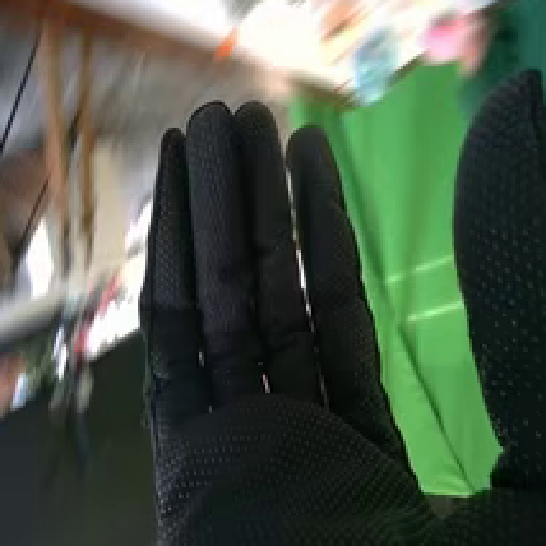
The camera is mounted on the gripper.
Distance of the surface at 435,47 from the lens? (Unit: metres)
Answer: 0.31 m
Please report the distance between the lens and the surface at 404,424. (Unit: metres)
Answer: 1.42 m
How far back from the lens is the surface at 371,233? (Unit: metres)
Answer: 1.39 m
Give the 3D distance separating the surface at 435,47 and the surface at 404,424. (Unit: metres)
Answer: 1.34 m
I want to know how far the surface at 435,315 is from the surface at 394,192. (Unit: metres)
Answer: 0.36 m
I need to know: is the surface at 424,246 over 2 m from the camera?
Answer: no
